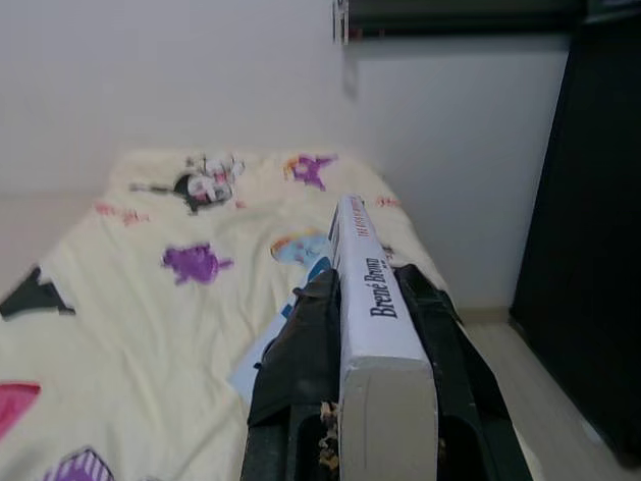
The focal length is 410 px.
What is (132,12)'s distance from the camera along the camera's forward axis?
0.81 m

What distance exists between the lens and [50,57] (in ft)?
2.75

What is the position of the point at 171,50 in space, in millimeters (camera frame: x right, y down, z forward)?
(-307, -392, 840)

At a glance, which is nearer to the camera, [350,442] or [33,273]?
[350,442]

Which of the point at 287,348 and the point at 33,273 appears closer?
the point at 287,348

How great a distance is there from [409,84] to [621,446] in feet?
2.83

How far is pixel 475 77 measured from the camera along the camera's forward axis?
0.90 metres

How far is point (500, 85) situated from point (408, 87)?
20.8cm

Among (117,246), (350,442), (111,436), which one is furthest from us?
(117,246)

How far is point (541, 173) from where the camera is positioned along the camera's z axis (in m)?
1.00

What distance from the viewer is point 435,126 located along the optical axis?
94.0 cm

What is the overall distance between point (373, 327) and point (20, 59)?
1060 mm

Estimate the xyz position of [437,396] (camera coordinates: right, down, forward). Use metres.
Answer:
(0.018, 0.024, 0.064)

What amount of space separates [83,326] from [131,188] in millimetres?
411

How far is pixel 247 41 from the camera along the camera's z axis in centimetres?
84.3

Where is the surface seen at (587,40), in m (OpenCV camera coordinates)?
(0.539, -0.404, 0.822)

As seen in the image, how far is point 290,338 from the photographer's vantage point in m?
0.07

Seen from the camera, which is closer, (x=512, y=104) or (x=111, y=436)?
(x=111, y=436)

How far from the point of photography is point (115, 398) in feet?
1.26

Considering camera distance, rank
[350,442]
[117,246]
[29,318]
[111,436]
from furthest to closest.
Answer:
[117,246] > [29,318] > [111,436] > [350,442]

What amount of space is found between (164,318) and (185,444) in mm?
173

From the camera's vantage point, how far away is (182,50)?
841 millimetres

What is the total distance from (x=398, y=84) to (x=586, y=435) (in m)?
0.89
